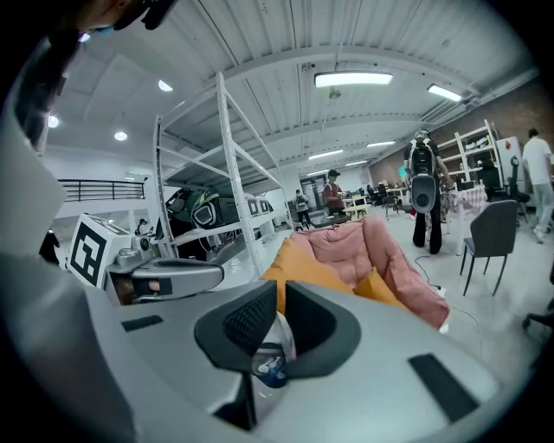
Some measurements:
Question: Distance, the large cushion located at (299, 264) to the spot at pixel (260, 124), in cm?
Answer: 291.3

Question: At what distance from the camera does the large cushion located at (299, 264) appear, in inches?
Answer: 19.5

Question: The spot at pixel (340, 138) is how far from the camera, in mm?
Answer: 3640

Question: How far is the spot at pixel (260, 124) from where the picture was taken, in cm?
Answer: 237.2

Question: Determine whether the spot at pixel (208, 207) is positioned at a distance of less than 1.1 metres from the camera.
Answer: yes

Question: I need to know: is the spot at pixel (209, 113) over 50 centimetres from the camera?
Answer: yes

